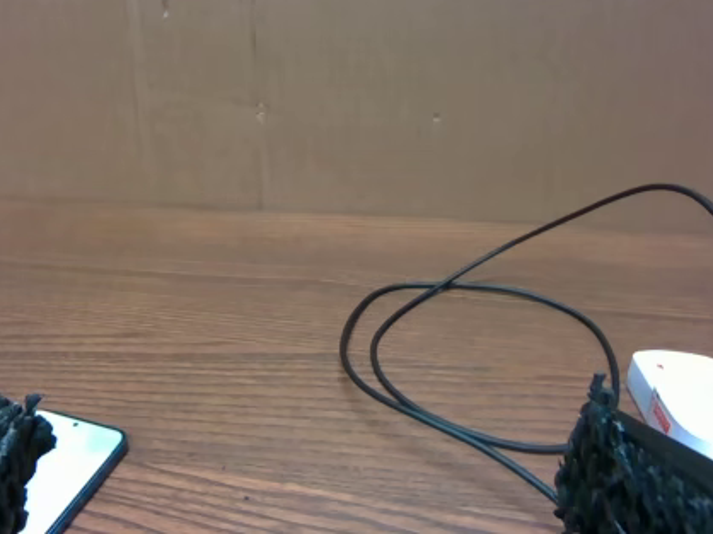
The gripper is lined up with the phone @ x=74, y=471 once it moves 5.2 in left and 7.3 in down.
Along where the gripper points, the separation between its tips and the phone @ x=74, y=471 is 6.0 in.
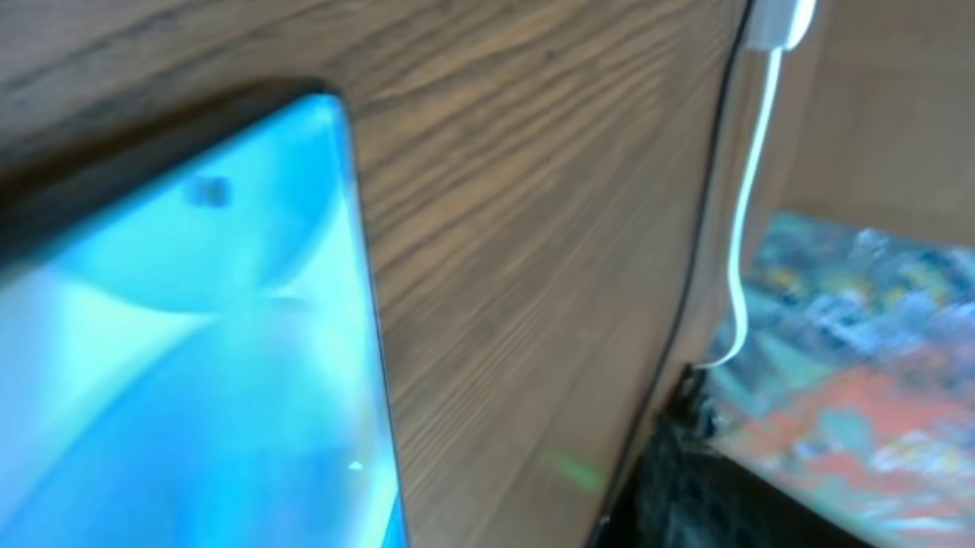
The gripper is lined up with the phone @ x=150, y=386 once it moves 1.5 in left and 1.0 in up.
